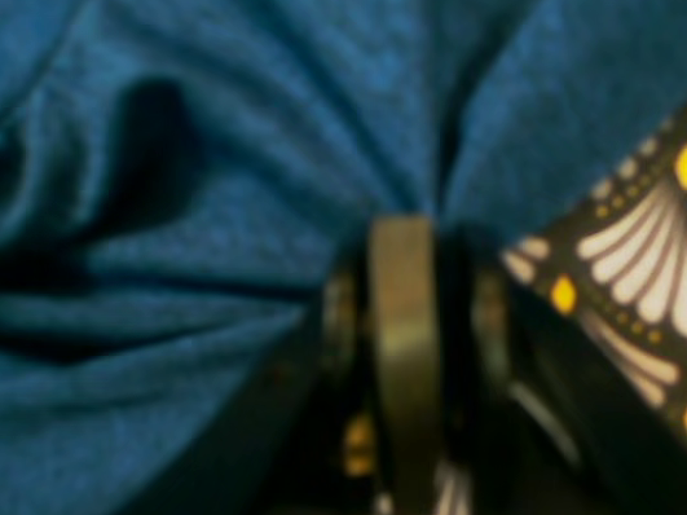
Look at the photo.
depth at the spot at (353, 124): 11 centimeters
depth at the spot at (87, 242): 13 centimeters
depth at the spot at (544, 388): 8 centimeters
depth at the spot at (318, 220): 12 centimeters
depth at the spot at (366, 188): 11 centimeters
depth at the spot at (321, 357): 9 centimeters
